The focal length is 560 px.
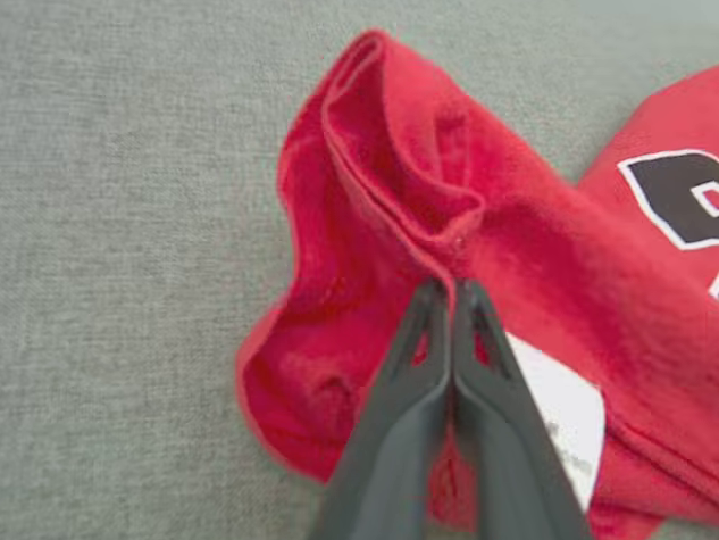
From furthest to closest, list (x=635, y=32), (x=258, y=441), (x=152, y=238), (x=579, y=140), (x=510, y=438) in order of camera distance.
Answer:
1. (x=635, y=32)
2. (x=579, y=140)
3. (x=152, y=238)
4. (x=258, y=441)
5. (x=510, y=438)

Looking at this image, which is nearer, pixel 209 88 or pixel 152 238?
pixel 152 238

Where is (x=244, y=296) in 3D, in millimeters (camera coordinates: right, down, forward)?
(-28, 6, 141)

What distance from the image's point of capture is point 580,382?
0.349 ft

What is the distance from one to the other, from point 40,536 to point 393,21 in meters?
0.204

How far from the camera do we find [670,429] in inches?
4.63

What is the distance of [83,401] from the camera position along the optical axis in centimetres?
12.1

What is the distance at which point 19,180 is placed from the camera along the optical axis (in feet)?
0.479

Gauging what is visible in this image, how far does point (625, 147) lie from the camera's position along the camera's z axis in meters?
0.180

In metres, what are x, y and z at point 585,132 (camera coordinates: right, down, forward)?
(0.089, -0.054, 0.209)

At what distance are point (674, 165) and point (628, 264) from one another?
0.081 meters

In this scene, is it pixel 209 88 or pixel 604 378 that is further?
pixel 209 88

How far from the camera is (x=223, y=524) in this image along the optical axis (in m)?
0.114

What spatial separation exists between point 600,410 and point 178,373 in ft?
0.294

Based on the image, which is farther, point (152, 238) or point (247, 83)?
point (247, 83)

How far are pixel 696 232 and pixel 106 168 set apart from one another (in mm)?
165

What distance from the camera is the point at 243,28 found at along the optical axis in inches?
7.83

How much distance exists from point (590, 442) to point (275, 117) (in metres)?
0.131

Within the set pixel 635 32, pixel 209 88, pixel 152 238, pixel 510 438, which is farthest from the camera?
pixel 635 32

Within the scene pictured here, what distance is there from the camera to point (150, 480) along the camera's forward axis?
4.56 inches

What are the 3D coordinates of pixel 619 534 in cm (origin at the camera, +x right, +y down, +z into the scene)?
(6.1, 6.3, 12.4)

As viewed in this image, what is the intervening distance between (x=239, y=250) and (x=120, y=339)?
0.114 ft

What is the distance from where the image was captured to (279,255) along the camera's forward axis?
14.9cm
